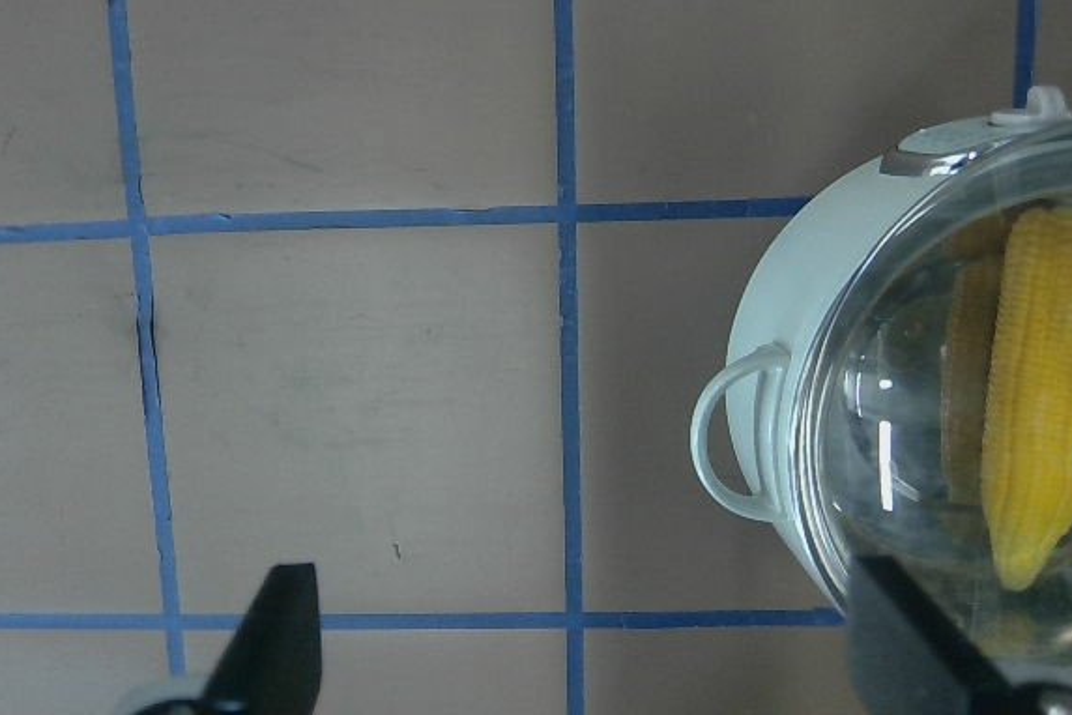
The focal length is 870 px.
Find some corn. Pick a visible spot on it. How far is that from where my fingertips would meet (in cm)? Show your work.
Where the fingertips would meet: at (575, 579), depth ≈ 16.0 cm
Corn: at (1037, 435), depth ≈ 38.6 cm
Ahead = object depth − fingertip depth = 38.6 − 16.0 = 22.6 cm
Right of the fingertips ≈ 22.4 cm
Down from the fingertips ≈ 1.8 cm
Total distance = √(ahead² + right² + down²) = √(22.6² + 22.4² + 1.8²) = 31.9 cm
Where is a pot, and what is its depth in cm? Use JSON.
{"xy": [784, 360], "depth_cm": 35.3}
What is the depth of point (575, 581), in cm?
50.2
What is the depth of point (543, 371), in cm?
48.6
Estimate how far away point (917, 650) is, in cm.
11.9
